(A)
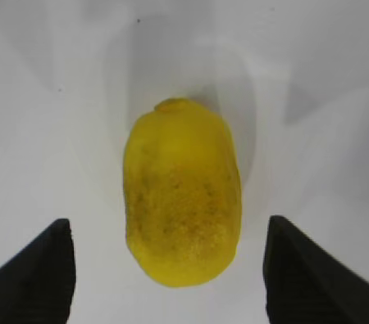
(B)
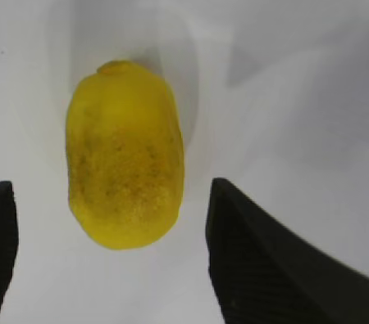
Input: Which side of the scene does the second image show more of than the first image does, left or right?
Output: right
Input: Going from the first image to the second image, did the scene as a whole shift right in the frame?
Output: no
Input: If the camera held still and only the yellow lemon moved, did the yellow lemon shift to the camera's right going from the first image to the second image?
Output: no
